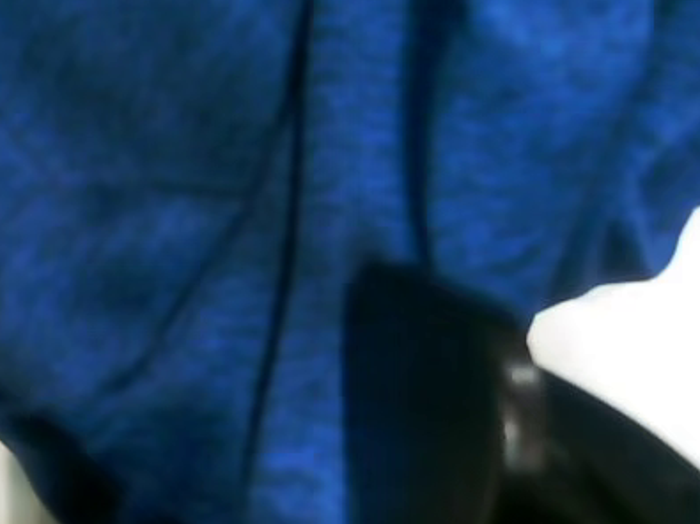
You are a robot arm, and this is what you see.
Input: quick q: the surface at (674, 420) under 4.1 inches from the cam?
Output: Nope
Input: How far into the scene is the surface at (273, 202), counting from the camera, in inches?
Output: 5.6 inches
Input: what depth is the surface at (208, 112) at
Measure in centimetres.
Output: 14.7 centimetres
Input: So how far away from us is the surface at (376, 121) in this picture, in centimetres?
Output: 13.3 centimetres
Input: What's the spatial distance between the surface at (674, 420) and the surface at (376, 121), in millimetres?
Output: 65 millimetres
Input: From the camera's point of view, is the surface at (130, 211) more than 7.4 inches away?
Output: Nope
